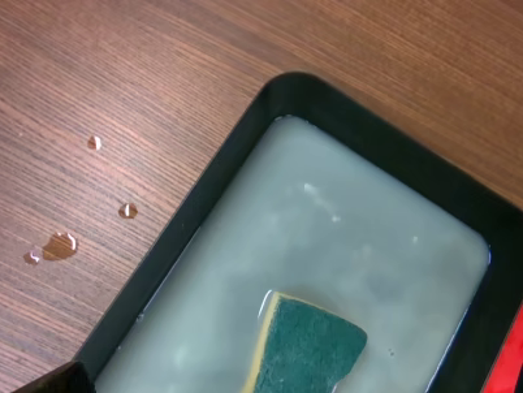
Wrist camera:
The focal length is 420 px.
Hey, is the black tray at (297, 95) more than 35 centimetres away from the gripper's fingertips if you measure in a straight line? True or false?
Answer: false
When the black tray at (297, 95) is moved to the sponge at (311, 344), is the motion up or down in the image?
Answer: down
